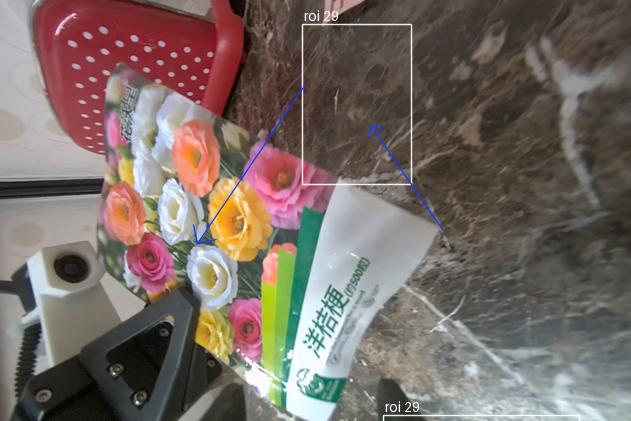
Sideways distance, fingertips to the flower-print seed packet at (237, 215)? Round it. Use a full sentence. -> The side offset from the fingertips to the flower-print seed packet at (237, 215) works out to 0.03 metres to the left.
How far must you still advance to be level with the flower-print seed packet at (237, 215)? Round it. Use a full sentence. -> Along where the gripper points, the separation between its tips and the flower-print seed packet at (237, 215) is 0.05 metres.
